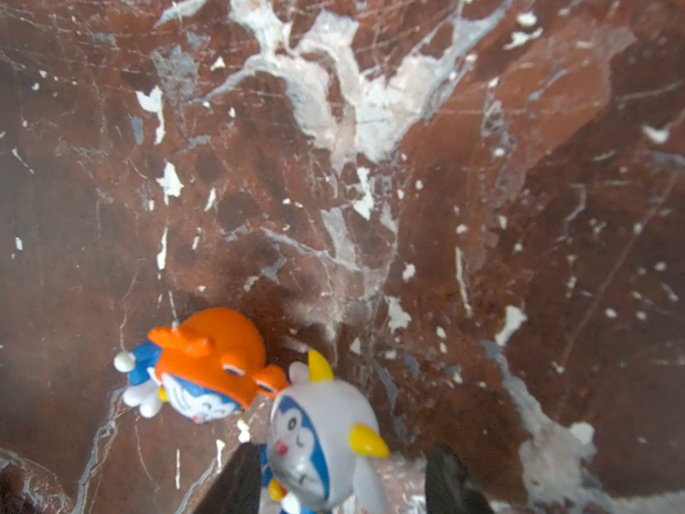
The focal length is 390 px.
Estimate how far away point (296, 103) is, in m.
0.109
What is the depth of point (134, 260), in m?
0.138
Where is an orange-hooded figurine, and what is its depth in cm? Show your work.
Pixel: (196, 369)
Opposite edges: (180, 325), (216, 419)
Span in the image = sqrt((216 - 180)^2 + (419 - 325)^2) = 101 px
True span ≈ 2.6 cm
Depth = focal length * true span / span in the image = 390 * 2.6 / 101 = 10.0 cm
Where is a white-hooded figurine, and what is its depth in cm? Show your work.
Pixel: (327, 443)
Opposite edges: (267, 443), (388, 455)
Span in the image = sqrt((388 - 267)^2 + (455 - 443)^2) = 122 px
True span ≈ 2.9 cm
Depth = focal length * true span / span in the image = 390 * 2.9 / 122 = 9.3 cm
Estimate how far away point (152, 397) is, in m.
0.119
